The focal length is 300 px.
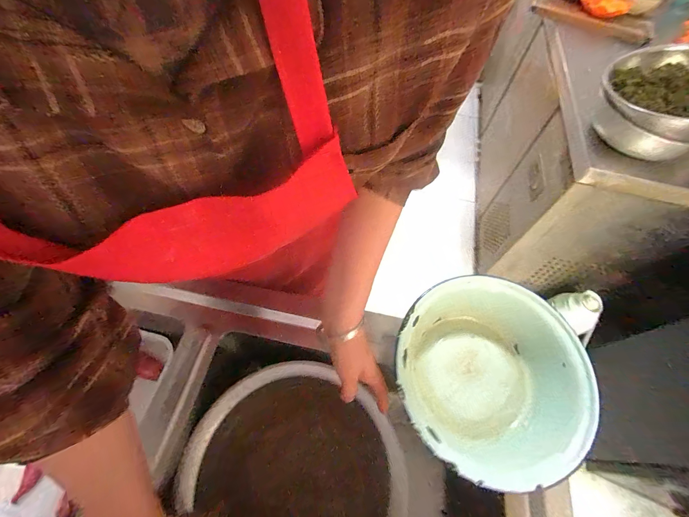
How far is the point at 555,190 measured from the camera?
2.831ft

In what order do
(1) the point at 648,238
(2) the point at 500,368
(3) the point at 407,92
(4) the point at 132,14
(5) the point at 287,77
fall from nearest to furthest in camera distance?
(4) the point at 132,14 → (5) the point at 287,77 → (3) the point at 407,92 → (2) the point at 500,368 → (1) the point at 648,238

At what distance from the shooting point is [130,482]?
0.877 feet

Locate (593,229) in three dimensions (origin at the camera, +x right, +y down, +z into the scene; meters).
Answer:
(0.759, -0.089, 0.915)

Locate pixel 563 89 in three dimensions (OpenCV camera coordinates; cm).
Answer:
(65.9, -50.8, 90.3)

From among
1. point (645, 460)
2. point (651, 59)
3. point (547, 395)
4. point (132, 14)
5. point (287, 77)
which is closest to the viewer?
point (132, 14)

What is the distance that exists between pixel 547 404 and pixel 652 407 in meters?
0.984

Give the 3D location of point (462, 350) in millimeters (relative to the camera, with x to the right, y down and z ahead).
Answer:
(172, 134, 437)

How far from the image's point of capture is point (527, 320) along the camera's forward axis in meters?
0.409

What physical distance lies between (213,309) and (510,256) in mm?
1061

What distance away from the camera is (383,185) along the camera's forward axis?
0.320 m

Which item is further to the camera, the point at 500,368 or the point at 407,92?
the point at 500,368

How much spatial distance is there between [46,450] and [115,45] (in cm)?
26.1

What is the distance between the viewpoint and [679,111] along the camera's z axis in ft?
2.092

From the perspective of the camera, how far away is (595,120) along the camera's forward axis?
0.741 metres

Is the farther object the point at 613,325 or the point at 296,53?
the point at 613,325

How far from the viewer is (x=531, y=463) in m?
0.333

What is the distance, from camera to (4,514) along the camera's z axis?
43.7 cm

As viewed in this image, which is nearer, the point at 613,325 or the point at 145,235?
the point at 145,235

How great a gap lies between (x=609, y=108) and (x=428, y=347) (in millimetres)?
742

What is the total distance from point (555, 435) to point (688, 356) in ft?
2.904

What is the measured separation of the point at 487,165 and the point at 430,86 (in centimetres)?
153.4

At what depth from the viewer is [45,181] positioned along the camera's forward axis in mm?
143
